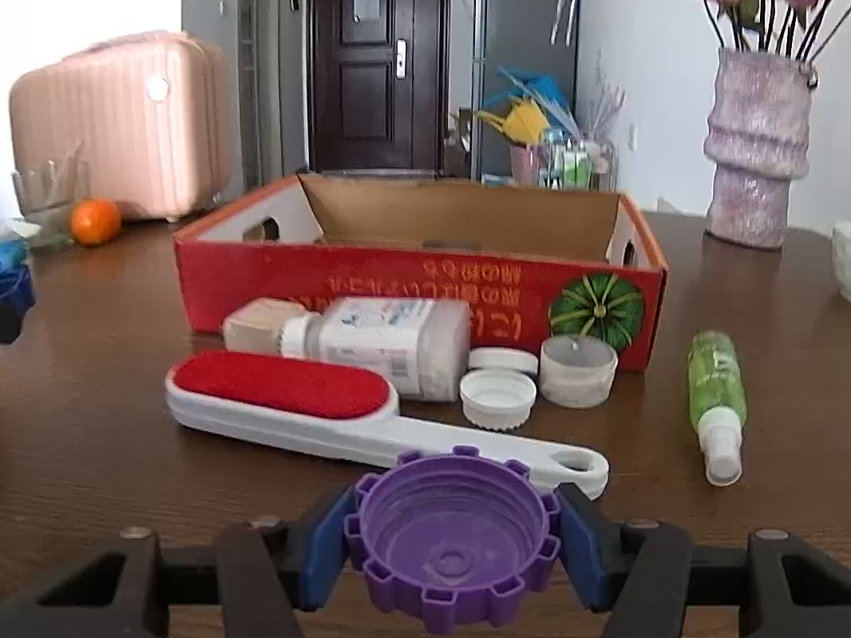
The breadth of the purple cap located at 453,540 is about 4.3 cm.
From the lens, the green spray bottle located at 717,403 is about 29.0 cm away.
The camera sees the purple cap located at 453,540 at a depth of 13.2 cm.
